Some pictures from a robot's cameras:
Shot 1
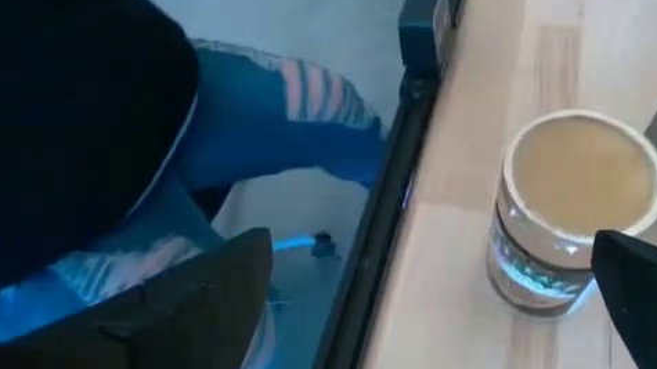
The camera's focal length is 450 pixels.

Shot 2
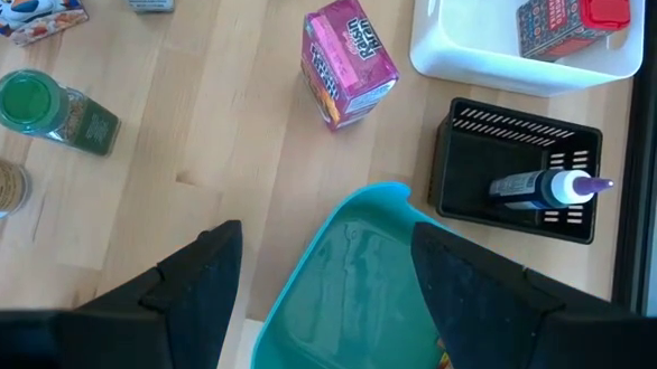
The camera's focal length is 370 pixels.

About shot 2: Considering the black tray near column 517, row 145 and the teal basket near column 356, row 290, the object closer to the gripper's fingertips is the teal basket.
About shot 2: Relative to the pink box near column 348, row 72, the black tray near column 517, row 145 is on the right in the image.
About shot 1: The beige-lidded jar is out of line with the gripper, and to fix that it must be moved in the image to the left.
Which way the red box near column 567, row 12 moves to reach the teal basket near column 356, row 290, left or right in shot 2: left.
